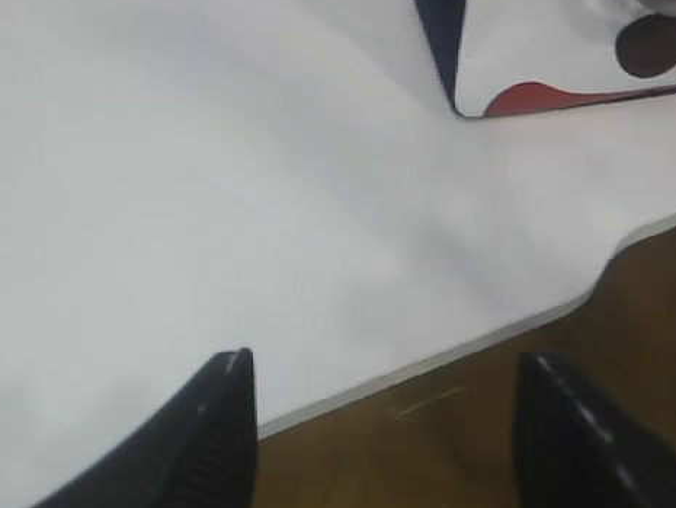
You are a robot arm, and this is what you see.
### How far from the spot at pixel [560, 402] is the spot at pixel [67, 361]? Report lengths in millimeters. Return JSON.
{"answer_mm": 323}

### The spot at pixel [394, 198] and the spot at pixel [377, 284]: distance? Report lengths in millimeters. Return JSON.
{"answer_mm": 61}

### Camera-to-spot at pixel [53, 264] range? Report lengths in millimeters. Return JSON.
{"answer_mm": 405}

